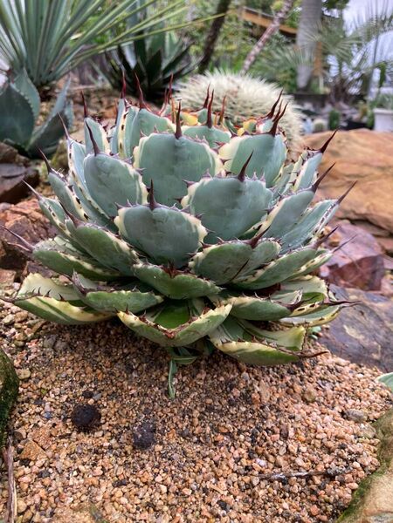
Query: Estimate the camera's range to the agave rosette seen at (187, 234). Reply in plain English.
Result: Maybe 66.7 centimeters.
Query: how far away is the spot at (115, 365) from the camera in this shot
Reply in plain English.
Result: Roughly 71.6 centimeters.
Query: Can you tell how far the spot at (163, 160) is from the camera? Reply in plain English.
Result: 68.0 centimeters from the camera.
